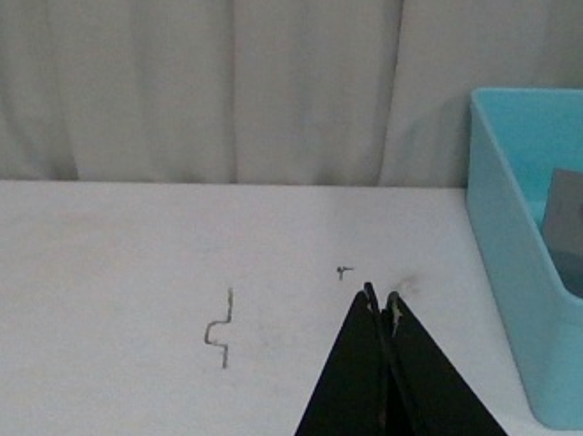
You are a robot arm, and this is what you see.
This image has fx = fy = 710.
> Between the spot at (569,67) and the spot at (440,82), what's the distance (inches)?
3.9in.
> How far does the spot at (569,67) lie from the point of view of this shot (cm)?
52.3cm.
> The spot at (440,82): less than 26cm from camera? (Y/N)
N.
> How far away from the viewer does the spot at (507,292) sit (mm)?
447mm.
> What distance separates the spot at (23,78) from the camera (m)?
0.537m.
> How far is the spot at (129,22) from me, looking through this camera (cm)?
48.8cm.
